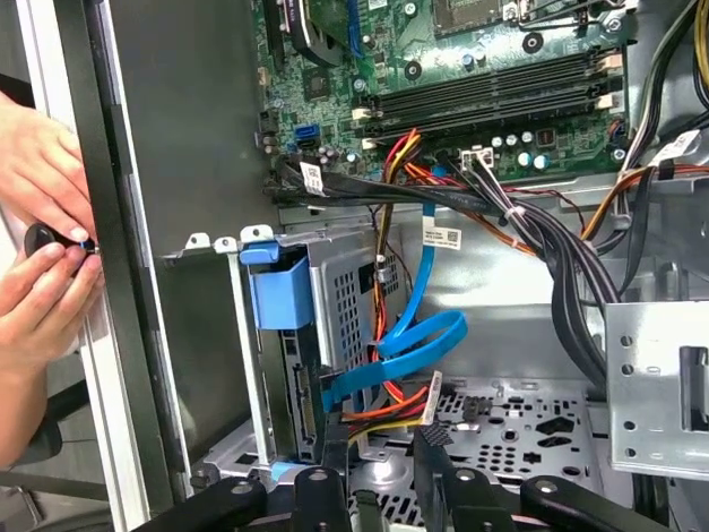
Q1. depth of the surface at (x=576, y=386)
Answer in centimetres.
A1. 30.7 centimetres

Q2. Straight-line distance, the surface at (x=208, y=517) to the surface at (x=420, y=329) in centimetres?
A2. 15.6 centimetres

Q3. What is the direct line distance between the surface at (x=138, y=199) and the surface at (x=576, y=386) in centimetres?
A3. 29.6 centimetres

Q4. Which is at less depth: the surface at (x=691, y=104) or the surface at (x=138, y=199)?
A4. the surface at (x=138, y=199)

